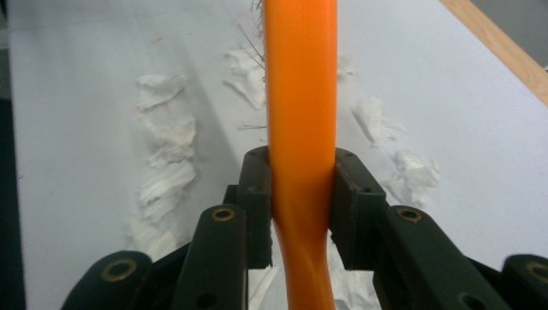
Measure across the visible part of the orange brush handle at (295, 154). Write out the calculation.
True span ≈ 2.0 cm
Edges: (271, 155), (334, 153)
Span in pixels = √((334 − 271)² + (155 − 153)²) = 63 px
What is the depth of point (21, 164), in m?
0.194
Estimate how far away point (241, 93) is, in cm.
25.2
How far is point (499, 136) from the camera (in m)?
0.281
